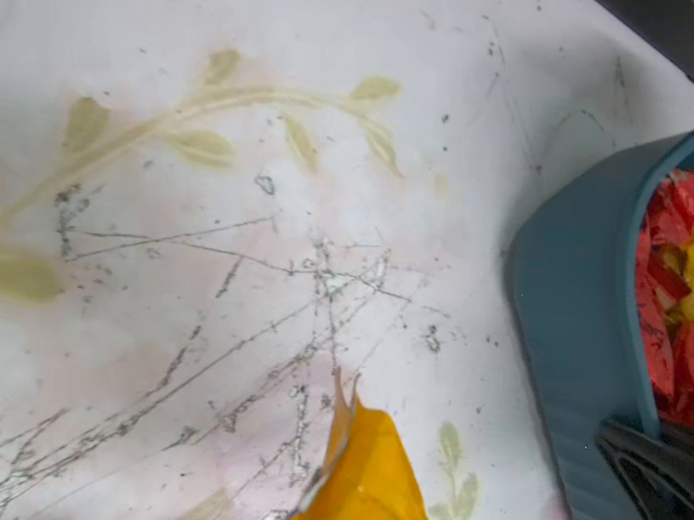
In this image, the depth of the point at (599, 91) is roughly 36.2 centimetres.
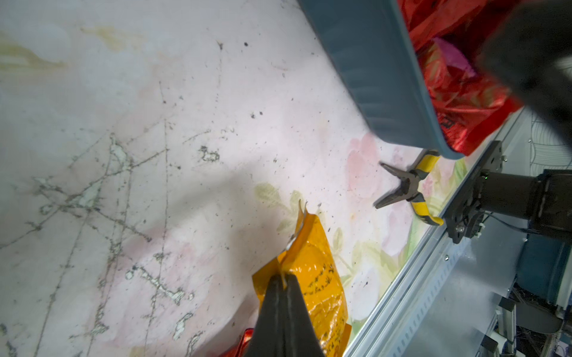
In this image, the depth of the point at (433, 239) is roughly 31.3 centimetres.
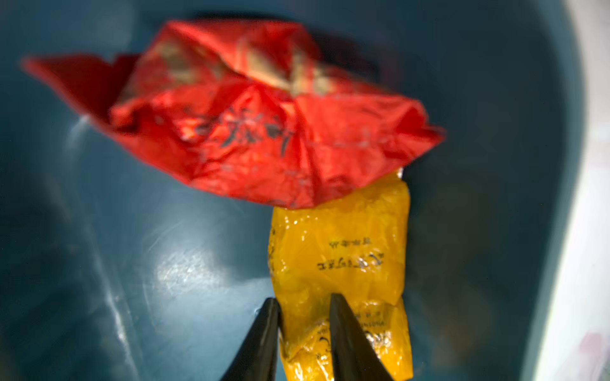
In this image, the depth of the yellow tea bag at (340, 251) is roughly 8.5 centimetres.
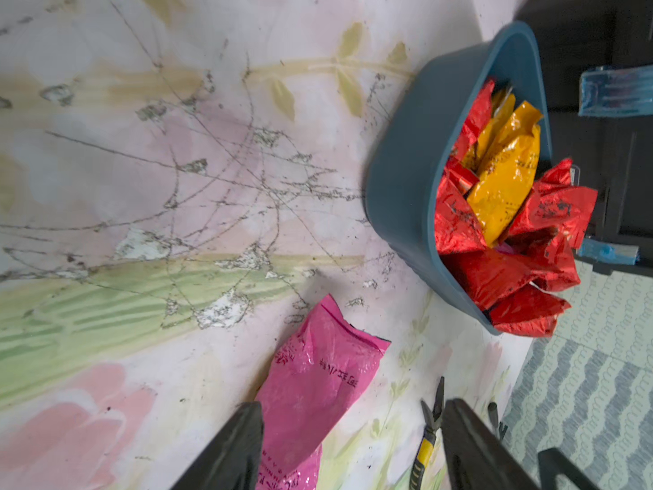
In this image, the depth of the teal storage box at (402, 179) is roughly 17.9 centimetres.
